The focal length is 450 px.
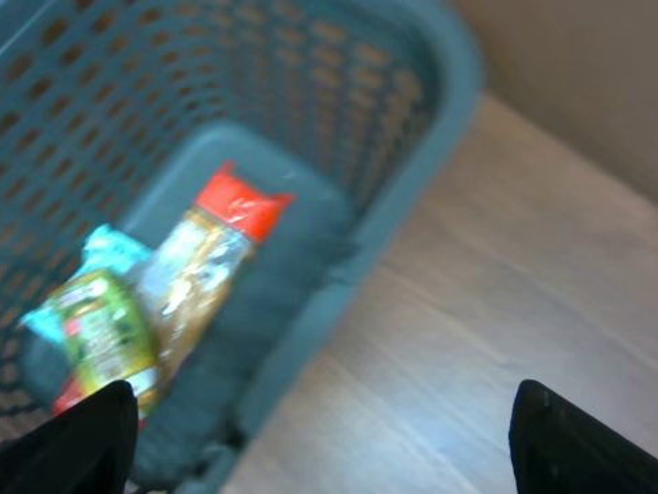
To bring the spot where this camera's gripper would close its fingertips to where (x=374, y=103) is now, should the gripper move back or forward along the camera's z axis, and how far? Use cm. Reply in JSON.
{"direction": "forward", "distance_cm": 24.3}

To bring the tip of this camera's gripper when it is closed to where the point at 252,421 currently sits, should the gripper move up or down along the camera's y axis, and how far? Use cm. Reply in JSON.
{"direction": "down", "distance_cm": 4.7}

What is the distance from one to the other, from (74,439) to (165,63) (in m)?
0.403

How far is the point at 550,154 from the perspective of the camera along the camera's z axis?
547 millimetres

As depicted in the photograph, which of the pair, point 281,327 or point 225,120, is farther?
point 225,120

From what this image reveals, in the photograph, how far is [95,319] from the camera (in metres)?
0.395

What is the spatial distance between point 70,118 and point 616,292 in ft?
1.877

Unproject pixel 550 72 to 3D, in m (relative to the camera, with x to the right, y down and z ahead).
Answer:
(0.253, -0.200, 0.515)

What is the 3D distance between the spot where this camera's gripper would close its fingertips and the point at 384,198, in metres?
0.146

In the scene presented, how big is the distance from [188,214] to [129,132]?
3.83 inches

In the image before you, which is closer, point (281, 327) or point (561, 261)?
point (281, 327)

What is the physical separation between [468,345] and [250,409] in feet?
1.095

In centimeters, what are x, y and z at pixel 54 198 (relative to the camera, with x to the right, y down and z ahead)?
(-24.7, -4.4, 39.0)

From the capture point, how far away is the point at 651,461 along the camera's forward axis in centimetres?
6.7

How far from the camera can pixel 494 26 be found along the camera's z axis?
20.62 inches

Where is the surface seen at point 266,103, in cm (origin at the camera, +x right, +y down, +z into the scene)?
(-6.2, -14.2, 44.1)

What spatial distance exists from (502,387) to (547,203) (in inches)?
8.65

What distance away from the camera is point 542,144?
1.805ft

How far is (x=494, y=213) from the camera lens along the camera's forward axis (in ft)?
1.724

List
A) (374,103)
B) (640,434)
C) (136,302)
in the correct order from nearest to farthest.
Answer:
(374,103) → (136,302) → (640,434)

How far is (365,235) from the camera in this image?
0.221 m

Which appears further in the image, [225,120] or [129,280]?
[225,120]

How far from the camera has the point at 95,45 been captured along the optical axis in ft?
1.132

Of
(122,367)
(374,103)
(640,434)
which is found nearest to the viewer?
(374,103)

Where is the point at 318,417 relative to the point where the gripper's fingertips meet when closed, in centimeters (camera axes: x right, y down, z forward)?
(-0.7, 14.4, 36.7)

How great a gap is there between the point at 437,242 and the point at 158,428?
14.02 inches

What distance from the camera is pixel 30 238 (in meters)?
0.390
